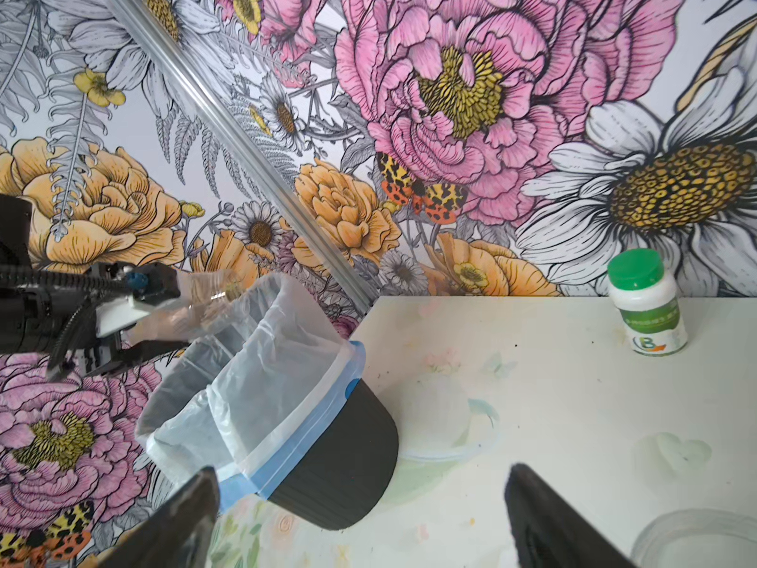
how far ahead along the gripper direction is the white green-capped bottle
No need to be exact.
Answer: 20 cm
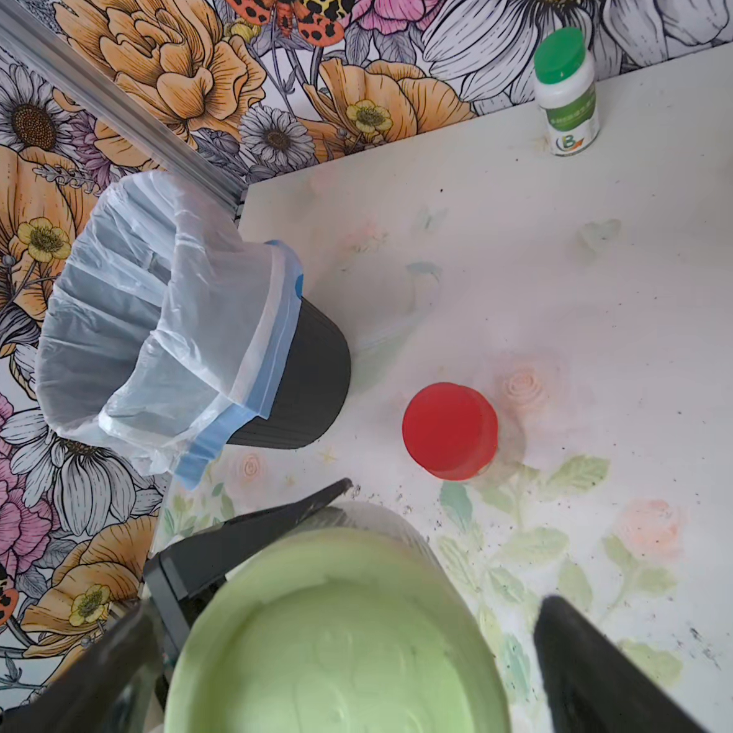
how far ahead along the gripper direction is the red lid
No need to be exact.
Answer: 21 cm
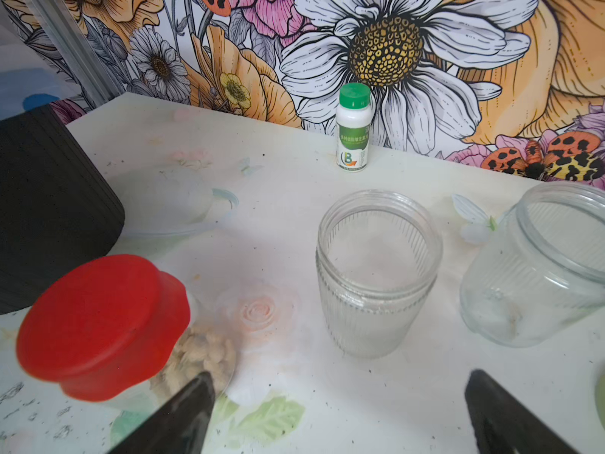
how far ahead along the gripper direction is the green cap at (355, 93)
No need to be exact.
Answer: 30 cm
